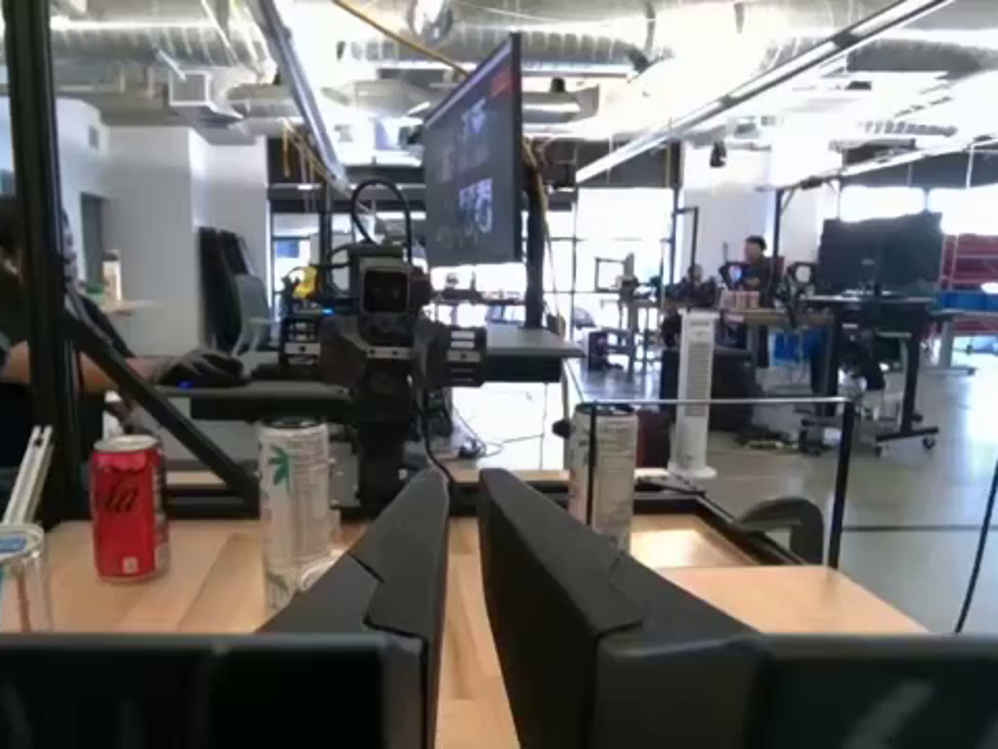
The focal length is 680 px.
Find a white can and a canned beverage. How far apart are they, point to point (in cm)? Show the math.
White can: at (296, 437), depth ≈ 53.4 cm
Canned beverage: at (129, 527), depth ≈ 58.4 cm
Difference in the image plane ≈ 17.4 cm
Depth difference = 58.4 - 53.4 = 5.0 cm
Total distance = √(difference in the image plane² + depth difference²) = √(17.4² + 5.0²) = 18.1 cm
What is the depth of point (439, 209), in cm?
151.2
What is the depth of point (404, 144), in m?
5.009
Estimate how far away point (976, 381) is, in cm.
514.1
